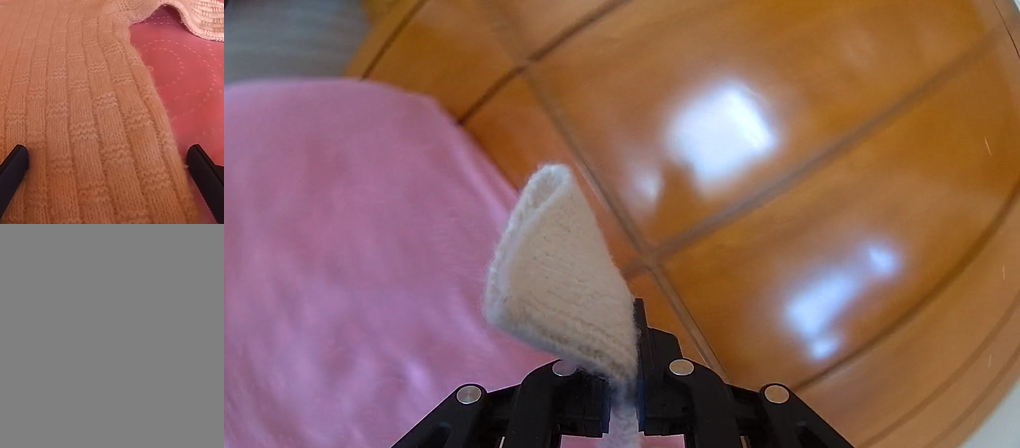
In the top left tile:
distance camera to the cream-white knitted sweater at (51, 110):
131 millimeters
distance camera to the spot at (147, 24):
199 millimeters
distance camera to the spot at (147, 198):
93 millimeters
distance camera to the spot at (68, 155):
111 millimeters
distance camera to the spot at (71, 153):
112 millimeters
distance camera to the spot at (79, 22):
196 millimeters
